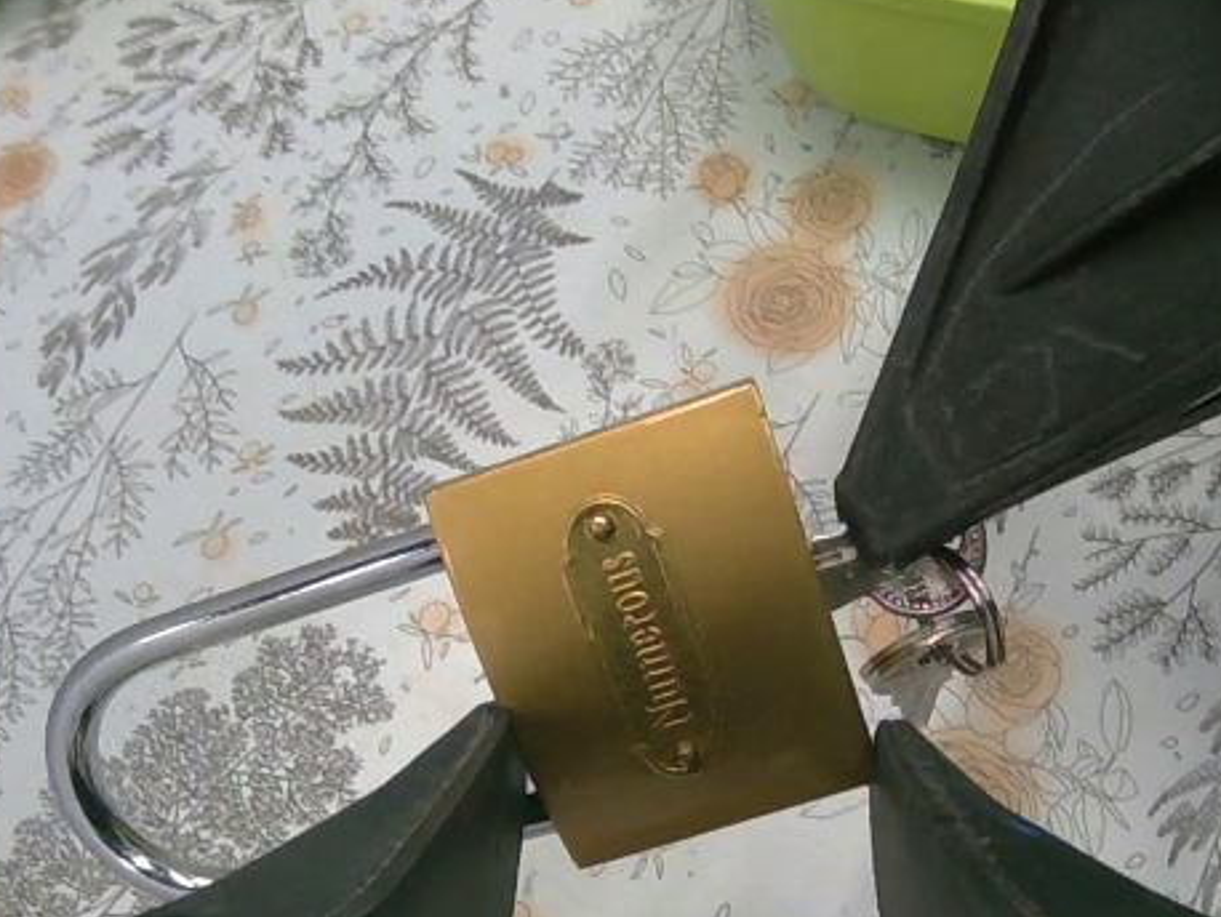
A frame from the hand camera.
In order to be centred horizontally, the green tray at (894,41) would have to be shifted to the left.
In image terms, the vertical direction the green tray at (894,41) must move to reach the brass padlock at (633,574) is down.
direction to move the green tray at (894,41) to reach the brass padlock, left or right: left
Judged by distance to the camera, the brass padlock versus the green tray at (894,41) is closer.
